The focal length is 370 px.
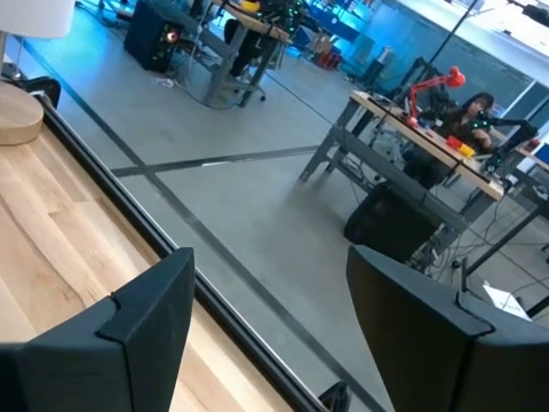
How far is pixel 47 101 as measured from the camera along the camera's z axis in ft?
2.06

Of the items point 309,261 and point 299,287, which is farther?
point 309,261

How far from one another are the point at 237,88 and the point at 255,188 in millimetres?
1321

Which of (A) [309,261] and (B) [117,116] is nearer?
(A) [309,261]

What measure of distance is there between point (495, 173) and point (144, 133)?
2536mm

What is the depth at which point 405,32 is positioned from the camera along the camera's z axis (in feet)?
13.94

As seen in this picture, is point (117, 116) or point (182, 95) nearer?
point (117, 116)

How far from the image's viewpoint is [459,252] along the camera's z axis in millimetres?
3337

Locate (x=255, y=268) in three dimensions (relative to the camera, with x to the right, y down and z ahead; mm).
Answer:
(-106, 338, 2032)

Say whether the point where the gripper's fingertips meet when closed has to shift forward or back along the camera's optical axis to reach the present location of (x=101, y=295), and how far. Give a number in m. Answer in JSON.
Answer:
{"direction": "forward", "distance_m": 0.308}

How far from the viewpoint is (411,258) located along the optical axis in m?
2.71

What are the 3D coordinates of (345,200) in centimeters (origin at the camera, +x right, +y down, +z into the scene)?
(62.3, -4.7, 335.1)

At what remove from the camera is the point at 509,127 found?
2974mm

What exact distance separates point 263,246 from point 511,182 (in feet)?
6.43

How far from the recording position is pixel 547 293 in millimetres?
3774

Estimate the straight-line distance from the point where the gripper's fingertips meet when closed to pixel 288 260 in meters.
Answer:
2.16

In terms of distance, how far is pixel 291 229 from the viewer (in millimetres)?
2529

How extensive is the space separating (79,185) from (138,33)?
11.200 feet

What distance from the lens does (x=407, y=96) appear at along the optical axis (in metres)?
2.94

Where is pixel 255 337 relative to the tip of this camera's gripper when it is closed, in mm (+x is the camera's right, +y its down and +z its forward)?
(-26, 148, 361)

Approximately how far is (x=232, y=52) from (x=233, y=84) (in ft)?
0.98

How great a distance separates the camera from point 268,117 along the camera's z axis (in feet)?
13.28

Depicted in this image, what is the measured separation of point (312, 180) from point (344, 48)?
7.199 ft

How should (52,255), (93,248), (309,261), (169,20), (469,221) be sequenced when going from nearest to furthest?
(52,255), (93,248), (309,261), (469,221), (169,20)

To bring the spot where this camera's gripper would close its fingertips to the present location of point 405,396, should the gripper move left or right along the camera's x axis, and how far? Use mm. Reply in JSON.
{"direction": "right", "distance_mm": 26}

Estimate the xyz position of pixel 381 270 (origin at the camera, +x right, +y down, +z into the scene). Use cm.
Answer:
(2.5, 1.5, 9.0)

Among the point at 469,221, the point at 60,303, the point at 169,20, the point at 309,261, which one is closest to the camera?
the point at 60,303
